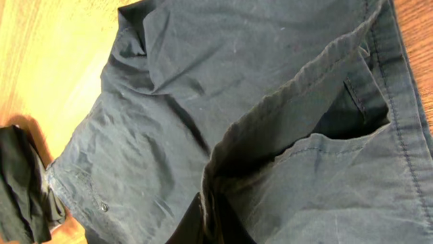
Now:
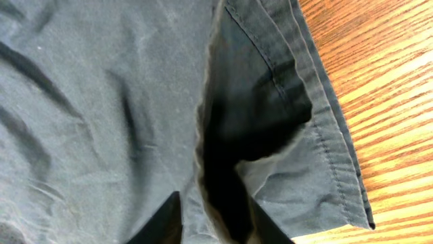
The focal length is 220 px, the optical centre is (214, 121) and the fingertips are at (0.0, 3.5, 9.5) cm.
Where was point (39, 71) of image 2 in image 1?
[195, 125]
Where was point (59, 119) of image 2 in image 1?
[196, 159]
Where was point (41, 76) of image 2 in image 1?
[194, 128]
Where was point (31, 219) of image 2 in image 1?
[145, 226]
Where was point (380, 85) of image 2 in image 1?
out of view
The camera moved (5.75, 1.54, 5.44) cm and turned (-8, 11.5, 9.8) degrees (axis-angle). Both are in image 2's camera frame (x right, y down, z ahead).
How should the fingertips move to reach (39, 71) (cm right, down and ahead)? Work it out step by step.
Match in image 1: (195, 125)
Lens distortion: small
With the camera's turn undone = (195, 125) rotated by (8, -11.5, -9.8) degrees = (147, 101)
Disparity in x = 147 - 39 = 108 px
Pixels from centre = 147 - 214 = -67 px
Depth = (focal length * move right - pixels from centre * move ahead) / disparity = (220 * 5.75 - (-67) * 5.44) / 108 = (1265 - (-364.48)) / 108 = 1629.48 / 108 = 15.1 cm
Right of the camera ~ -12.2 cm
Down from the camera ~ -3.4 cm
From the fingertips = (right, down, depth) - fingertips = (-12.2, -3.4, 15.1) - (0.0, 3.5, 9.5) = (-12.2, -6.9, 5.6) cm
Would closing now pinch that exact spot? no
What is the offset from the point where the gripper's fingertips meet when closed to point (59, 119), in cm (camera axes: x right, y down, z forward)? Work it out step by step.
Match in image 1: (196, 159)
Lens distortion: small
With the camera's turn undone = (196, 159) rotated by (8, -11.5, -9.8) degrees = (155, 135)
Disparity in x = 155 - 59 = 96 px
Pixels from centre = 155 - 214 = -59 px
Depth = (focal length * move right - pixels from centre * move ahead) / disparity = (220 * 5.75 - (-59) * 5.44) / 96 = (1265 - (-320.96)) / 96 = 1585.96 / 96 = 16.5 cm
Right of the camera = (x - centre x) * depth / focal length = (59 - 214) * 16.5 / 220 = -11.6 cm
Down from the camera = (y - centre y) * depth / focal length = (119 - 121) * 16.5 / 220 = -0.1 cm
From the fingertips = (right, down, depth) - fingertips = (-11.6, -0.1, 16.5) - (0.0, 3.5, 9.5) = (-11.6, -3.6, 7.0) cm
Would closing now pinch that exact spot? no
